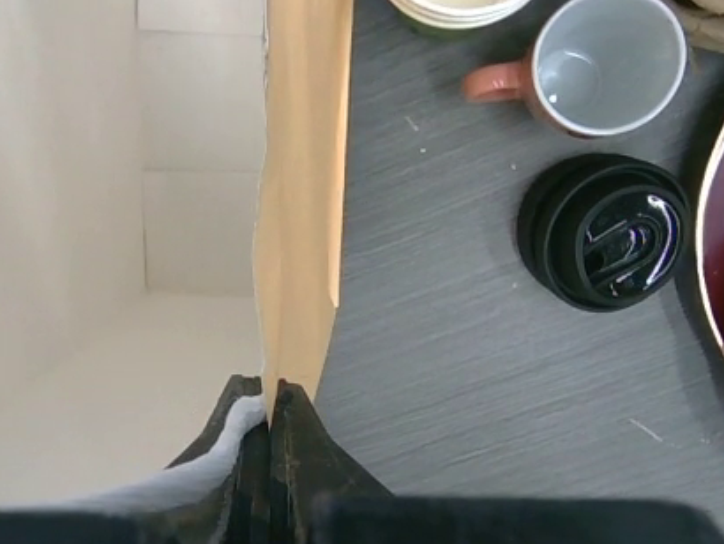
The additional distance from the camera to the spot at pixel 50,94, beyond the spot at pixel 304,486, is 20.7 centimetres.
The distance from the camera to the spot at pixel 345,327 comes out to 45.8 centimetres.
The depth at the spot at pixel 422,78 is 43.8 centimetres.
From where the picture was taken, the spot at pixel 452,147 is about 44.2 centimetres away.
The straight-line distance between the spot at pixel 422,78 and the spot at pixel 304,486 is 38.5 centimetres.
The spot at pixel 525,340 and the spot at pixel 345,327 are 11.5 centimetres apart.
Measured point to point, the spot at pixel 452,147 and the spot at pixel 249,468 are 37.2 centimetres apart.
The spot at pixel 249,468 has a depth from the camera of 9.1 centimetres.
